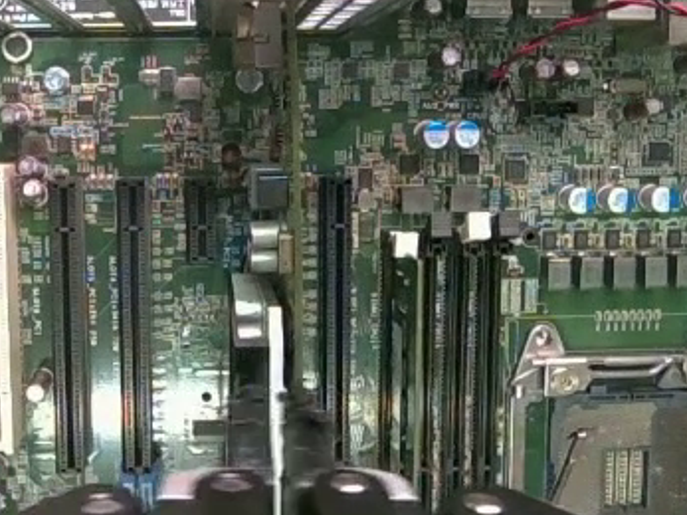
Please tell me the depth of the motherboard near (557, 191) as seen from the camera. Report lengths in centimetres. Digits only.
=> 25
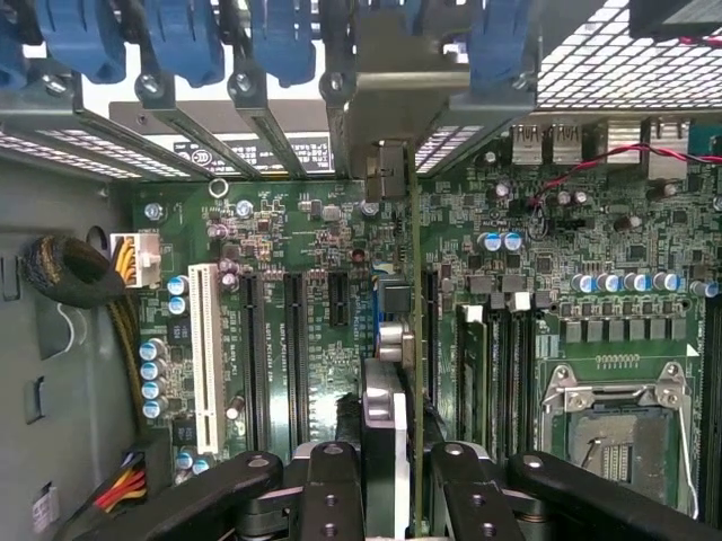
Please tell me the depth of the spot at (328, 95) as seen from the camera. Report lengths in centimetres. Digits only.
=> 10
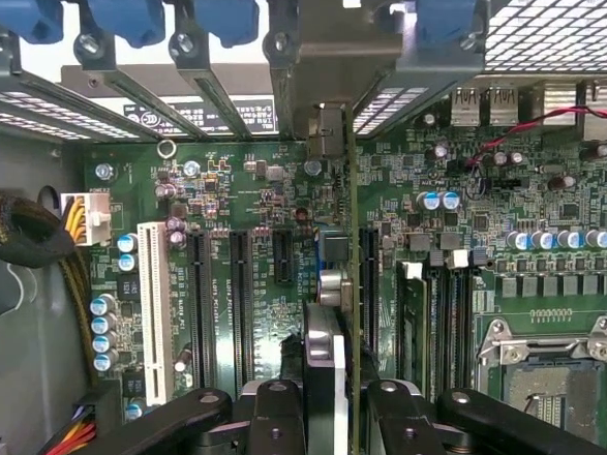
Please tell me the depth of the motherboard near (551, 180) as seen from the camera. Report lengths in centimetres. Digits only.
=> 20
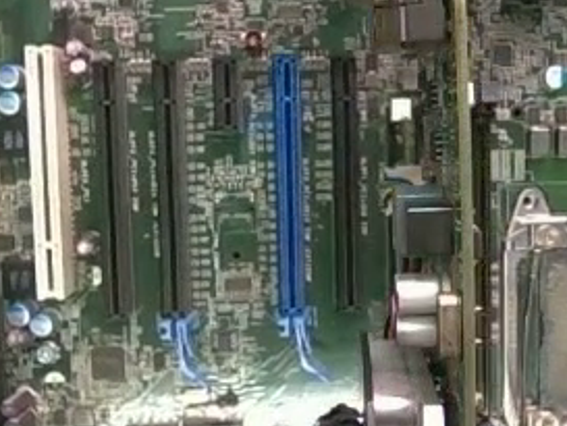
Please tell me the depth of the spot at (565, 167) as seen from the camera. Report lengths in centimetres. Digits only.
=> 29
